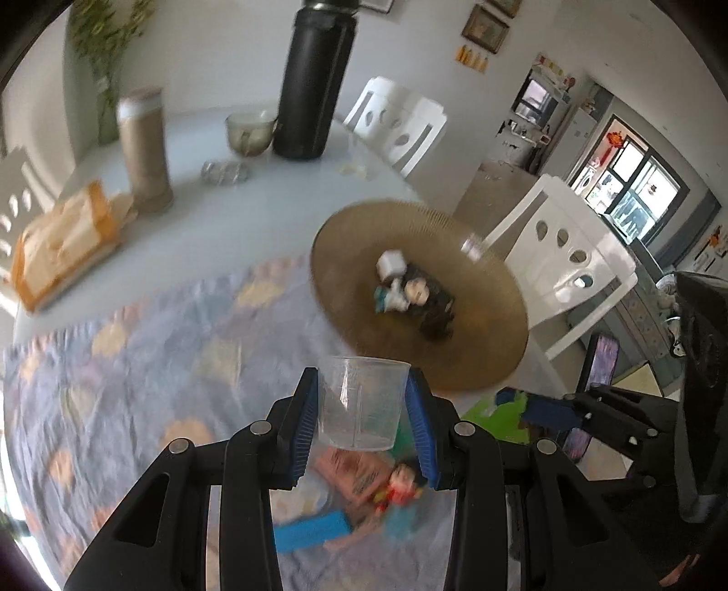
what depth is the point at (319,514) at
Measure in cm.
18.3 centimeters
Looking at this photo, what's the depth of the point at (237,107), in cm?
67.0 centimeters
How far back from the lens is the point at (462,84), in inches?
36.5 inches
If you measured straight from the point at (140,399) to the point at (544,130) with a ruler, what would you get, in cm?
515.2 centimeters
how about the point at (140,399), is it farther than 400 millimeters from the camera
nope
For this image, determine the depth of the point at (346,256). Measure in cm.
34.3 centimeters
